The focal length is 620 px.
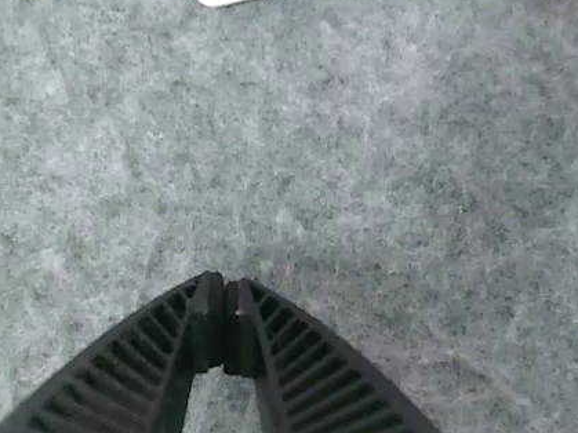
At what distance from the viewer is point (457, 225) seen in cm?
14.5

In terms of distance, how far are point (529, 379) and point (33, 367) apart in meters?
0.112

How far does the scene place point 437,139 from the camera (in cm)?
14.7

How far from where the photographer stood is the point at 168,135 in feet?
0.476

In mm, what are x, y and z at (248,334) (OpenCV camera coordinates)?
(-8, 22, 117)

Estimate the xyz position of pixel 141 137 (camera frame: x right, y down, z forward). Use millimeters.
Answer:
(-35, -19, 145)

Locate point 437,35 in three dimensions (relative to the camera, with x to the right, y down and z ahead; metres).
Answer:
(0.036, -0.044, 0.149)

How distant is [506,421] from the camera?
142mm

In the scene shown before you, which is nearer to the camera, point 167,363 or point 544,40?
point 167,363

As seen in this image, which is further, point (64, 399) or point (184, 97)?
point (184, 97)

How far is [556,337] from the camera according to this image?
5.68 inches

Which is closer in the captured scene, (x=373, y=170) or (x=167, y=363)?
(x=167, y=363)

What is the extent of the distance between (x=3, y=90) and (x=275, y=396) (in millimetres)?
99

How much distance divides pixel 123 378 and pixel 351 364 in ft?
0.121

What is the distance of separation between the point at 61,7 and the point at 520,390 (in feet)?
0.454

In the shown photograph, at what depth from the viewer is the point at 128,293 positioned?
0.143 meters

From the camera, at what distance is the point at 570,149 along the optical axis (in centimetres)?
14.8

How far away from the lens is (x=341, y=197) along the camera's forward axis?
0.145 m

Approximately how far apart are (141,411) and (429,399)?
73mm

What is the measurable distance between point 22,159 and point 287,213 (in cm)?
6.3

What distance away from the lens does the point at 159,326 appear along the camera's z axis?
0.374ft
